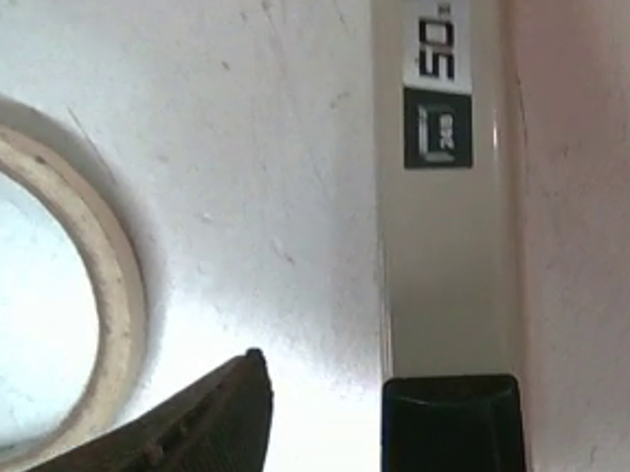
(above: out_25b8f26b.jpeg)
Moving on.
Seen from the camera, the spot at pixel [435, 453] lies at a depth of 15.3 cm.
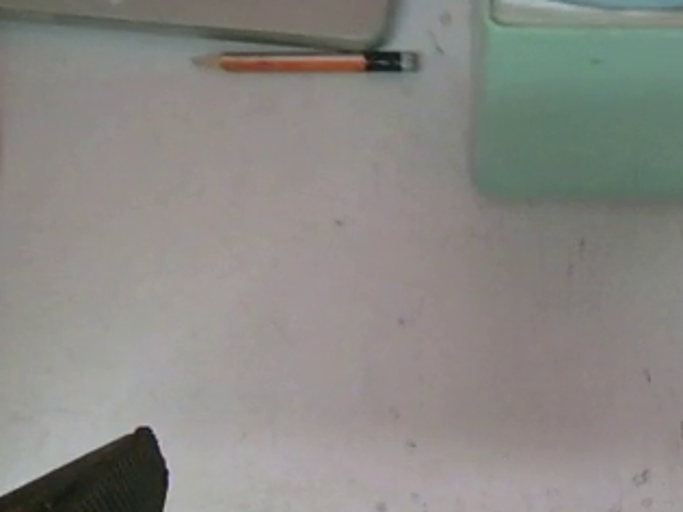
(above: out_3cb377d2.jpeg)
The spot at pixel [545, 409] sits 27.1 cm from the camera.
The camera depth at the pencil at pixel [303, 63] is 33.5 cm.
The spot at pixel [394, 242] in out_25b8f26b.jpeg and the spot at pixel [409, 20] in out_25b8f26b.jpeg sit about 4.3 cm from each other.
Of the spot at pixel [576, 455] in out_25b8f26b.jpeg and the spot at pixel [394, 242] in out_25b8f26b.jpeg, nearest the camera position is the spot at pixel [394, 242] in out_25b8f26b.jpeg.
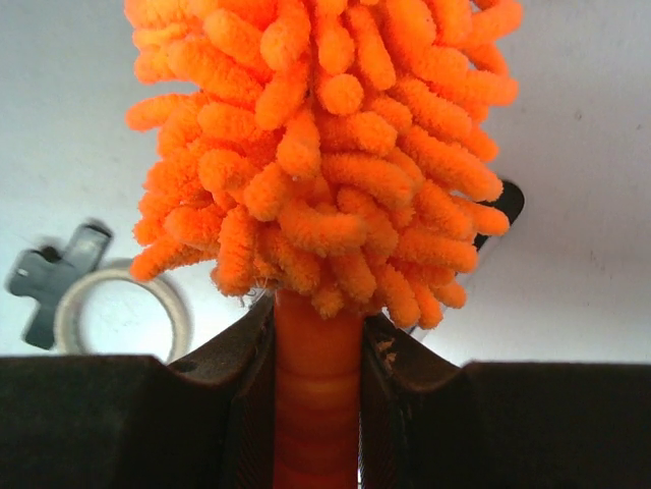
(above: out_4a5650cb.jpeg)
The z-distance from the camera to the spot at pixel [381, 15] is 8.8 cm.
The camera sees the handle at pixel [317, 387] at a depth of 10.5 cm.
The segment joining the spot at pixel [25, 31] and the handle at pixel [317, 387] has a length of 34.0 cm.
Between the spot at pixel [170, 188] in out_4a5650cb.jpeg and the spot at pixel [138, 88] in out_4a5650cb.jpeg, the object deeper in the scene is the spot at pixel [138, 88] in out_4a5650cb.jpeg.
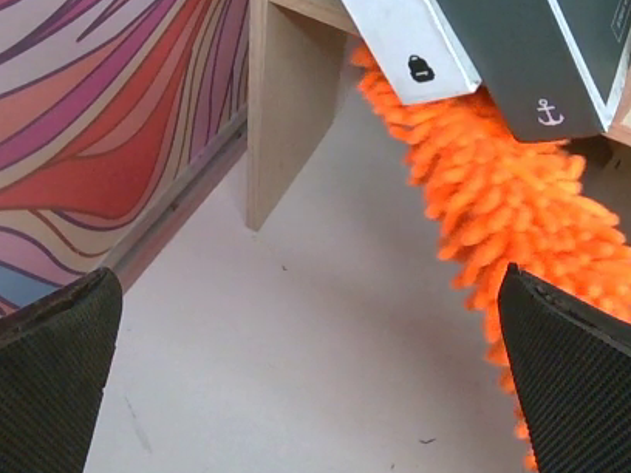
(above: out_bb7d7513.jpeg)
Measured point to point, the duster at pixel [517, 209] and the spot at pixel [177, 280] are 30.9 cm apart.
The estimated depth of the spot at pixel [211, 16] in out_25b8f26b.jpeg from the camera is 21.1 cm.
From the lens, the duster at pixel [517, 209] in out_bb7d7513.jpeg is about 26.9 cm away.
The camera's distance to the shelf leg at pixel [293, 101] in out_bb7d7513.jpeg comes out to 45.2 cm.
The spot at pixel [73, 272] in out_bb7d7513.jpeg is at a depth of 52.3 cm.
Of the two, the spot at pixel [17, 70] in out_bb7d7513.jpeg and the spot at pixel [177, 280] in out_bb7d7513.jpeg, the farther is the spot at pixel [177, 280] in out_bb7d7513.jpeg.
